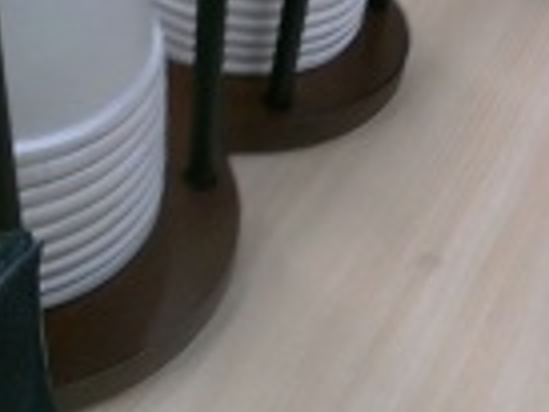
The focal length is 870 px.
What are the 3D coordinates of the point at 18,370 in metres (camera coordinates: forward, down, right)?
(0.091, 0.017, -0.027)

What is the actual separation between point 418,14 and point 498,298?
0.419 ft

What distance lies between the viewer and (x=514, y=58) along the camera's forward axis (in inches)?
11.45

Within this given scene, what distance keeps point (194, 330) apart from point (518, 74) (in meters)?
0.154

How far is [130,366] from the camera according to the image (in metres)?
0.177

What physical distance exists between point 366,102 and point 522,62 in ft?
0.241

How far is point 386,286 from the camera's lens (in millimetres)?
211

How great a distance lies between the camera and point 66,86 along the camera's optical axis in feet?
0.489

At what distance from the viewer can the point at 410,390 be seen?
19.1 centimetres

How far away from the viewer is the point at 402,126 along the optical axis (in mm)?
257

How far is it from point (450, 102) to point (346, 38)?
0.040 meters

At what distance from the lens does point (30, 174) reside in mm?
154

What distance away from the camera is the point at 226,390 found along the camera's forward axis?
185 mm

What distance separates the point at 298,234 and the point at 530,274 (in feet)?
0.198

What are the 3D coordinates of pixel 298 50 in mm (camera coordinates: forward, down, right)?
(225, -40, 6)

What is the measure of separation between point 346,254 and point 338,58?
67mm

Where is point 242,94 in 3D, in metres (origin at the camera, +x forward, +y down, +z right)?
(0.238, -0.030, -0.009)

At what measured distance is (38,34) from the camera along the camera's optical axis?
14.0 cm
